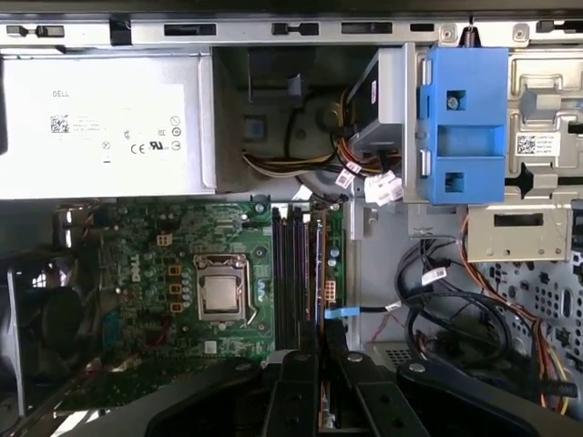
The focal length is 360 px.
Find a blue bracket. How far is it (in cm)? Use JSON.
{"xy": [465, 100], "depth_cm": 19.1}
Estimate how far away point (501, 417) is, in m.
0.083
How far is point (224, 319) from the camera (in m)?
0.352
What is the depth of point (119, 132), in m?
0.200
